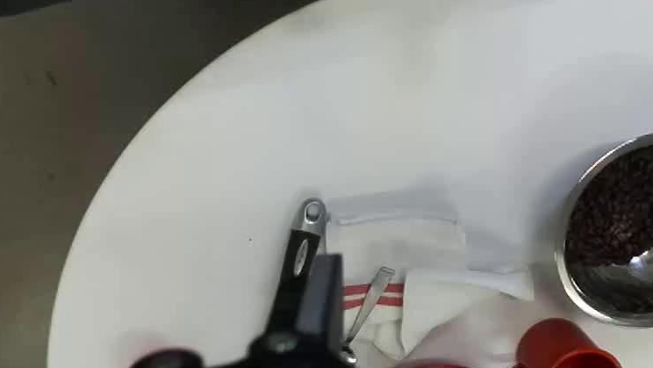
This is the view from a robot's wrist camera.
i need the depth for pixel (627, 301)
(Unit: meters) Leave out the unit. 0.615
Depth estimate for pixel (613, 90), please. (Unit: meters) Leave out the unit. 0.624
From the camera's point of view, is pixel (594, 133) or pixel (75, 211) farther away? pixel (75, 211)
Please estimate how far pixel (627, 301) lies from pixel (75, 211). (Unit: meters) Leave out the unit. 1.186
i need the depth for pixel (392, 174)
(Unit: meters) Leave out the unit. 0.637
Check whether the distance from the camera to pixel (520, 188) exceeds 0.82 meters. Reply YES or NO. NO
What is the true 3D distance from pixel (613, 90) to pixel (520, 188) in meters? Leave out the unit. 0.135
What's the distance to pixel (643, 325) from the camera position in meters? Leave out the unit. 0.602
